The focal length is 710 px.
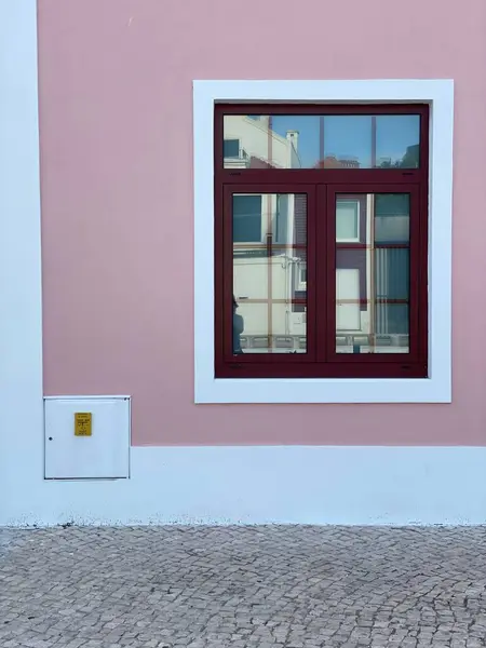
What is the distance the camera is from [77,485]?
4.95m

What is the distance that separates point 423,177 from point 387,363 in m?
1.33

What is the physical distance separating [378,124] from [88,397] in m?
2.80

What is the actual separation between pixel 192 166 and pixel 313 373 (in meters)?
1.66

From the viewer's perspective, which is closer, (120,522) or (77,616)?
(77,616)

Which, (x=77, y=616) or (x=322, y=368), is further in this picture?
(x=322, y=368)

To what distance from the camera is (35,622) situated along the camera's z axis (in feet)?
11.6

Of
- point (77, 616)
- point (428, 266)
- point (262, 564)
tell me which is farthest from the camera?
point (428, 266)

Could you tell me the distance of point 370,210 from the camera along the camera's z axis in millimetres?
5102

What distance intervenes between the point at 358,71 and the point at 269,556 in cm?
323

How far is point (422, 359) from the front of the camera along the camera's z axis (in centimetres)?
507

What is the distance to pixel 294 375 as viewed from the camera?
5.06m

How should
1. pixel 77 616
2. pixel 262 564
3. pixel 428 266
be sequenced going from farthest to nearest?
pixel 428 266 → pixel 262 564 → pixel 77 616

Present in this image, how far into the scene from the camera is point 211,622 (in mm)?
3543

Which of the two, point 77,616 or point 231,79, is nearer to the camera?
point 77,616

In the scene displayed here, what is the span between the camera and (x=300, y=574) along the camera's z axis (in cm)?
411

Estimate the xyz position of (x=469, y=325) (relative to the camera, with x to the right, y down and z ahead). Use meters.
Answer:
(1.57, 0.01, 4.95)

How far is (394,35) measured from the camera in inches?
190

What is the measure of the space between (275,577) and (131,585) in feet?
2.67

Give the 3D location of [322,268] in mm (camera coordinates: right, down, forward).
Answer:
(565, -396, 5086)

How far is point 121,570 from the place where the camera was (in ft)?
13.7

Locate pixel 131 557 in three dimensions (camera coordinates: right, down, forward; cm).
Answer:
(-69, 143, 438)

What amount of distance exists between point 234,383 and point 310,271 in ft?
3.17
